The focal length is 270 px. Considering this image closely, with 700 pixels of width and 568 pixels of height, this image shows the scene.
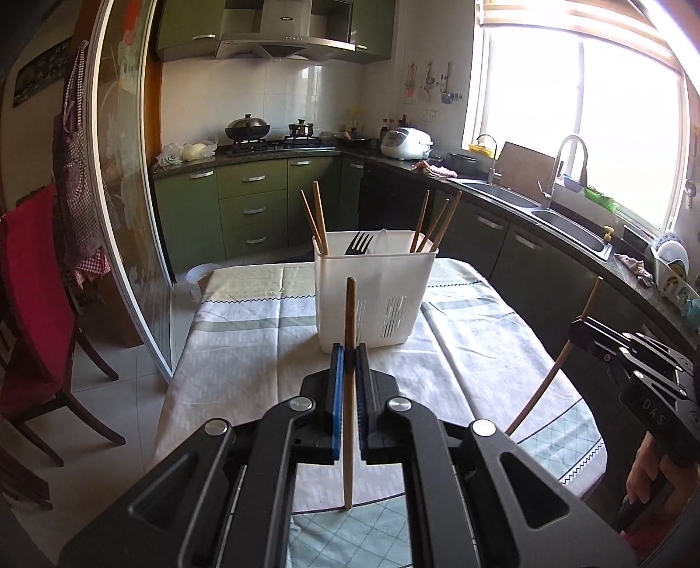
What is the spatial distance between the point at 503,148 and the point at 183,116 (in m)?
2.23

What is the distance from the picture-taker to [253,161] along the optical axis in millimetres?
1490

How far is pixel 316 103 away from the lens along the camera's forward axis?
192.5cm

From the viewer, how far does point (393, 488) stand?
0.22 metres

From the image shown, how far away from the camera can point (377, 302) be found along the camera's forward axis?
1.096 feet

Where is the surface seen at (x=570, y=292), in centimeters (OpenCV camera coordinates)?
(77.6, 2.3, 70.0)

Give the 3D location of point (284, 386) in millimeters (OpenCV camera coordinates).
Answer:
(-81, 128, 323)

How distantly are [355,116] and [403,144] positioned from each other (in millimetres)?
1015

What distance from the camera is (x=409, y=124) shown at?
179.4cm

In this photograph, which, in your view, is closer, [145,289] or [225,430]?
[225,430]

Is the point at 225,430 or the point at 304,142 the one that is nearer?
the point at 225,430

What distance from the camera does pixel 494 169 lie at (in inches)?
49.58

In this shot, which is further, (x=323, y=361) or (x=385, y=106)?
(x=385, y=106)

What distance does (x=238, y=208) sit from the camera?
5.306ft

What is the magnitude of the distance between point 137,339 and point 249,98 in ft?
6.19

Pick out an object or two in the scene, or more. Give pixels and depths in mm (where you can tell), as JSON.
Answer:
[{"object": "fork", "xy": [359, 245], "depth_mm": 347}, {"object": "caddy", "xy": [372, 302], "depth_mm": 331}, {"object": "chopstick", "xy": [349, 393]}, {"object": "tablecloth", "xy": [245, 341], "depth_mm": 379}]

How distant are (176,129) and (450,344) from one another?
2.23m

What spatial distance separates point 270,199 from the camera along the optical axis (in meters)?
1.70
